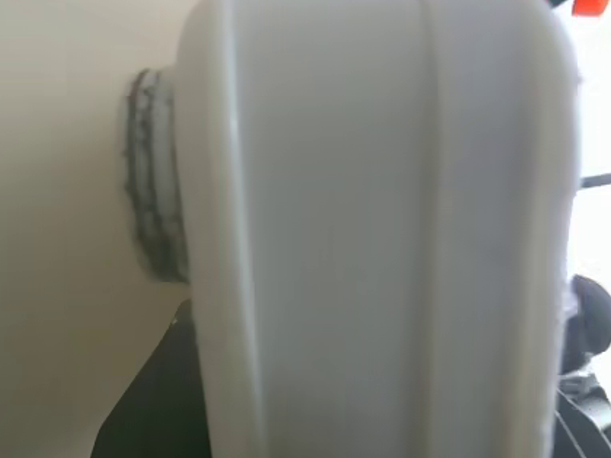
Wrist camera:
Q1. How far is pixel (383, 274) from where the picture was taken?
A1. From the viewpoint of this photo, pixel (383, 274) is 57 millimetres away.

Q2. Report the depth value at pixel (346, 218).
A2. The distance between the lens and pixel (346, 218) is 56 millimetres.

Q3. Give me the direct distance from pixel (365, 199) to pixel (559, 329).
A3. Pixel (365, 199) and pixel (559, 329) are 25 millimetres apart.

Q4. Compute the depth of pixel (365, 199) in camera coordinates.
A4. Pixel (365, 199) appears at a camera distance of 56 millimetres.

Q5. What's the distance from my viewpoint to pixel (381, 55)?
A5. Looking through the camera, pixel (381, 55) is about 57 millimetres away.

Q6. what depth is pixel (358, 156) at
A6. Pixel (358, 156) has a depth from the camera of 56 millimetres.

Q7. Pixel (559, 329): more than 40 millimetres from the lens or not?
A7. Yes.

